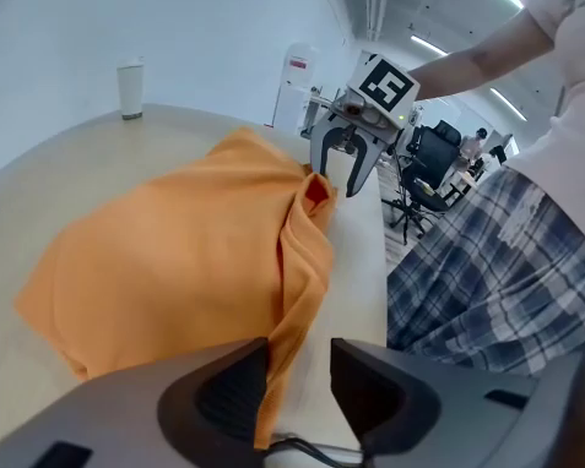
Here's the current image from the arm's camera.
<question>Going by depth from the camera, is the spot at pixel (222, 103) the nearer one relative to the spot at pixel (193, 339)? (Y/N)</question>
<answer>N.</answer>
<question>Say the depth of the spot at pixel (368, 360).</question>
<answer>62 millimeters.</answer>
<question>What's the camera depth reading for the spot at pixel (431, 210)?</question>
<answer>1536 millimeters.</answer>
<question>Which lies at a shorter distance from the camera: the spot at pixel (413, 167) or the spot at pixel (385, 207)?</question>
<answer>The spot at pixel (413, 167).</answer>
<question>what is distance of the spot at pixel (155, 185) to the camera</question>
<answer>200 millimeters.</answer>
